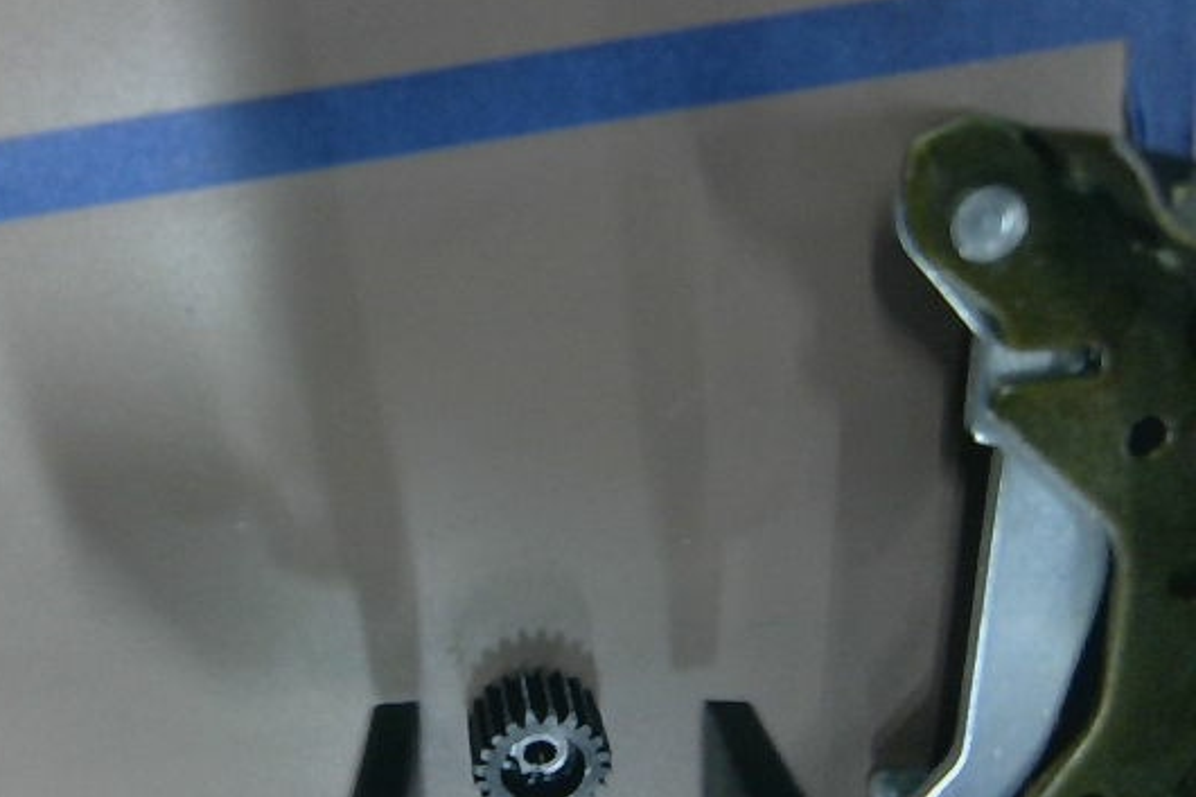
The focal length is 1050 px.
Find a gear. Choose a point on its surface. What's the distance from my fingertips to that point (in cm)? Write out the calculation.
Where the fingertips would meet: at (561, 763), depth ≈ 16.0 cm
Gear: at (535, 728), depth ≈ 16.0 cm
Forward = object depth − fingertip depth = 16.0 − 16.0 = 0.0 cm
Right of the fingertips ≈ -0.4 cm
Down from the fingertips ≈ -0.6 cm
Straight-line distance = √(forward² + right² + down²) = √(0.0² + (-0.4)² + (-0.6)²) = 0.7 cm
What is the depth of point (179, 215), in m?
0.137
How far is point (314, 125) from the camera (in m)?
0.135
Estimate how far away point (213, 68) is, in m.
0.131
